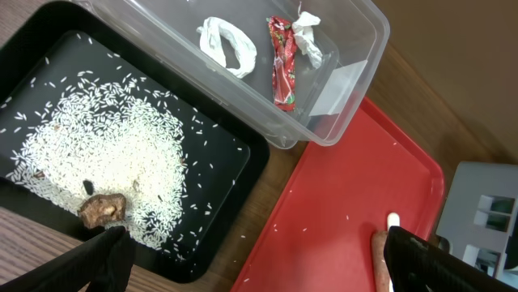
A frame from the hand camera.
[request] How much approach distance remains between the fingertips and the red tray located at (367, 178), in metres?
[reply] About 0.292 m.
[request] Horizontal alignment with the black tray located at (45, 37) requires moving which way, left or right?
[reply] Left.
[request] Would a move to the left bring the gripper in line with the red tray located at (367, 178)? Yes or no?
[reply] No.
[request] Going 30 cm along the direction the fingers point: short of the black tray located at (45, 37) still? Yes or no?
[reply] No.
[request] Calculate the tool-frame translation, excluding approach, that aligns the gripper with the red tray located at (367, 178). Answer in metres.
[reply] Right 0.178 m / down 0.162 m.
